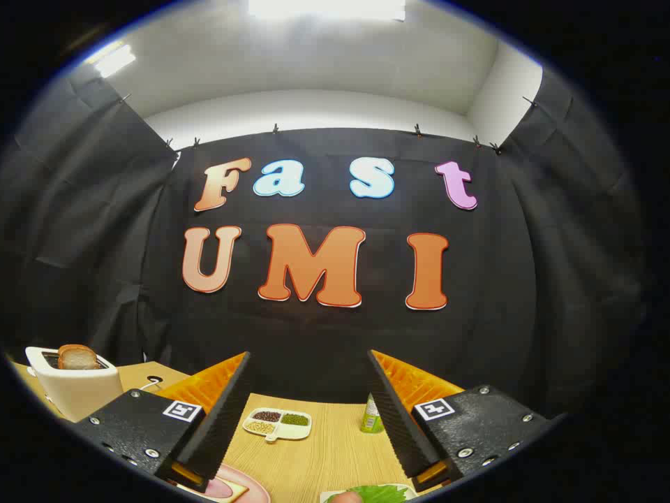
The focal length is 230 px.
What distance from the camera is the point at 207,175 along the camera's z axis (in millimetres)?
1055

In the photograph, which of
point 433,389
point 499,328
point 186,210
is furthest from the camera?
point 186,210

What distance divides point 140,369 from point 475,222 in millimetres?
1430

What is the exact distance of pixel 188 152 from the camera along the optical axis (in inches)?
45.88

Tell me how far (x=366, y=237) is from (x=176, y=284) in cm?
86.3

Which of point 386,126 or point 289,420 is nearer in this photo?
point 289,420

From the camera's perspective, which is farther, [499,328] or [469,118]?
[469,118]

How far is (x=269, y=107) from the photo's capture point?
1.413 meters

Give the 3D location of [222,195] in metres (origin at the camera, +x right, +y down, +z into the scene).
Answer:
(-0.536, -0.315, 0.982)

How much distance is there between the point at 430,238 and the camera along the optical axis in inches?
31.95

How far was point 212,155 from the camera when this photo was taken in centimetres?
112.2

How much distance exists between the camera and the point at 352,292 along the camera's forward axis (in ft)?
2.488

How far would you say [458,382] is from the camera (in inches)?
24.16

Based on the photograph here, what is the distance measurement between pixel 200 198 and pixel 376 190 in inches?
33.60

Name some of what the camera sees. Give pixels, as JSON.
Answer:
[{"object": "bread slice", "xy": [77, 357]}, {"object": "worktop", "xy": [333, 454]}, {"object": "toaster", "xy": [75, 388]}, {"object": "wall", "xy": [82, 265]}]

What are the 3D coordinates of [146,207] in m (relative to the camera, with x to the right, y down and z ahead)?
(-1.020, -0.298, 0.919)

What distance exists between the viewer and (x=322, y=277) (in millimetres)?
790

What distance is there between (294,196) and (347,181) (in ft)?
0.781
